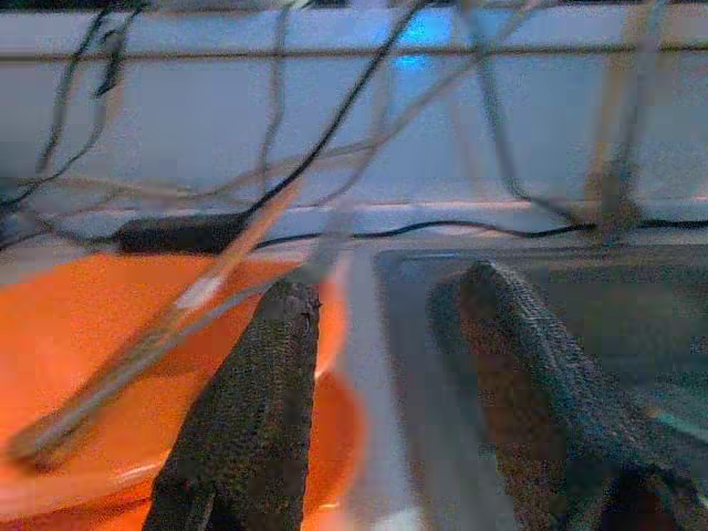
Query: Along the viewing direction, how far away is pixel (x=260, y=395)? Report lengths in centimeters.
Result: 6.6 cm.
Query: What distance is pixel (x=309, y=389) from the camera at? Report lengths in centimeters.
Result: 8.1 cm.
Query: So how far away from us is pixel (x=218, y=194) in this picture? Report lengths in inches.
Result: 19.5 in.
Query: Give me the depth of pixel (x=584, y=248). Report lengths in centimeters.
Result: 48.1 cm.
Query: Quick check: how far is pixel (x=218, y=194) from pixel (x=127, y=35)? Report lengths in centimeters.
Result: 17.1 cm.
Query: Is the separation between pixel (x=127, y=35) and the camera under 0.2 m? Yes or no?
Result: No.
